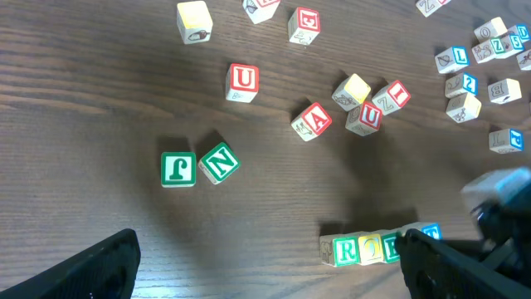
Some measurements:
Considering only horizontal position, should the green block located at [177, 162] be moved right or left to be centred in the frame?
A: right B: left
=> A
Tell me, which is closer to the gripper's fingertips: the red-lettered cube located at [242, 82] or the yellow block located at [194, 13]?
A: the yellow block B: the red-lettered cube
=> B
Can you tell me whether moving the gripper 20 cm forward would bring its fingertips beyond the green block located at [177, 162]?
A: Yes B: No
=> A
